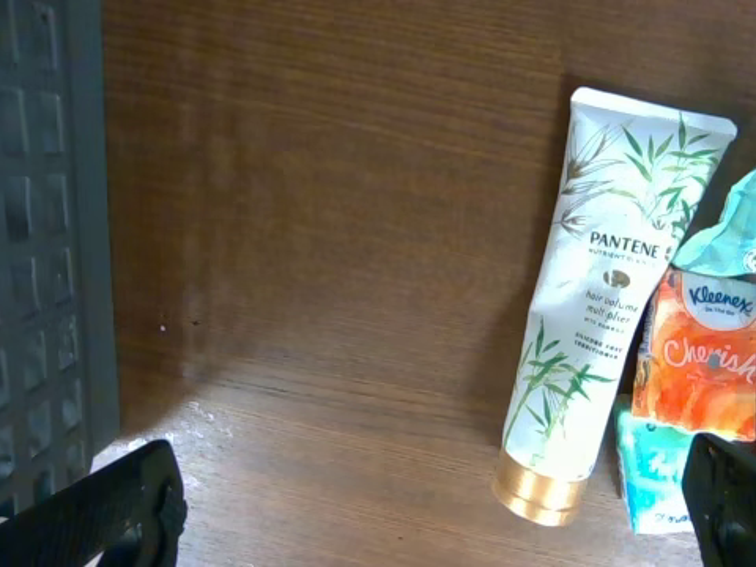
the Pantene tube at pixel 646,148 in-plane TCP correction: 3.8 inches to the right, 1.0 inches up
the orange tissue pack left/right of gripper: right
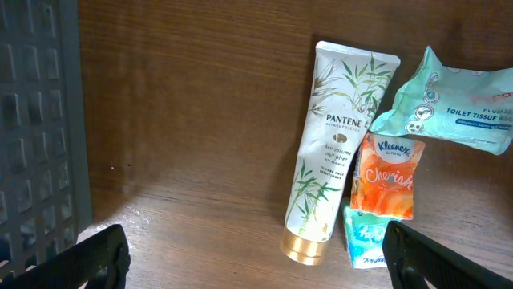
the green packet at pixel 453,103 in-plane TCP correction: 6.3 inches to the right, 0.4 inches up
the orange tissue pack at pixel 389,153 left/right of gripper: right
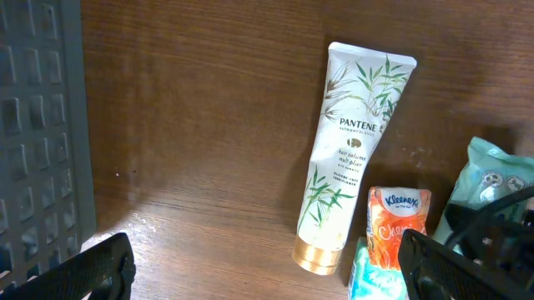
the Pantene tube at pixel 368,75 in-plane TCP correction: 3.4 inches to the right, 1.1 inches up
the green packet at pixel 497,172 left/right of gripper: right
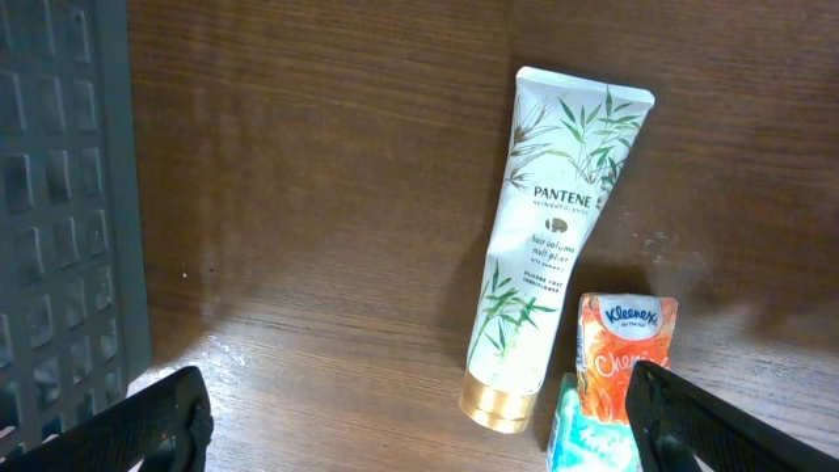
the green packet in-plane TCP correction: 4.4 inches to the right, 6.7 inches down
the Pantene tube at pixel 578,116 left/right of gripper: right
